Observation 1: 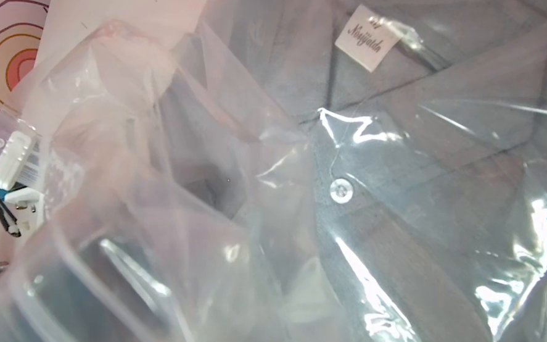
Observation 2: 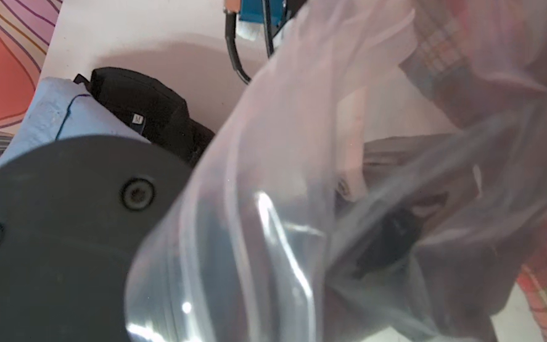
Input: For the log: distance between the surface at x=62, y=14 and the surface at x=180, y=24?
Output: Approximately 11.6 inches.
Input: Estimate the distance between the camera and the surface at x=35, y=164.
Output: About 3.5 inches.
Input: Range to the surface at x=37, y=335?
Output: Close to 2.9 inches.
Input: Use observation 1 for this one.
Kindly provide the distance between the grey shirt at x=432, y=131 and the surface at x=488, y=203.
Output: 1.5 inches or so.
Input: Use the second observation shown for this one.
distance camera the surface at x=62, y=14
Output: 24.3 inches, roughly.
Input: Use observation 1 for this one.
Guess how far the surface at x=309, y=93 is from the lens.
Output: Roughly 9.1 inches from the viewpoint.
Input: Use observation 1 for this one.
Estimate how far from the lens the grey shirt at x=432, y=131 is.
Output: Approximately 7.8 inches.
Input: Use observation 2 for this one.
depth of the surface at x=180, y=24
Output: Its depth is about 17.3 inches.
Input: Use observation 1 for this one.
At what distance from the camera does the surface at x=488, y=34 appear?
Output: 7.7 inches from the camera.
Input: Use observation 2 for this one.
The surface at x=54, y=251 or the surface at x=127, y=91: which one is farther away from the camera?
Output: It would be the surface at x=127, y=91.
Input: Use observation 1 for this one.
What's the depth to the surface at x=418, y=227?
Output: Depth: 7.7 inches.
